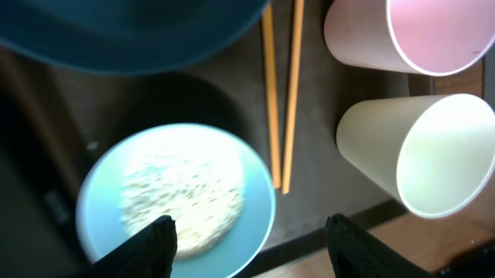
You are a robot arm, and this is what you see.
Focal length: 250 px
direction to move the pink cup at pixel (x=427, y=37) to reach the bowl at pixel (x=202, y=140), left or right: left
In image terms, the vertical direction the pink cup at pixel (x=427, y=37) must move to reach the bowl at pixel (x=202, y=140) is down.
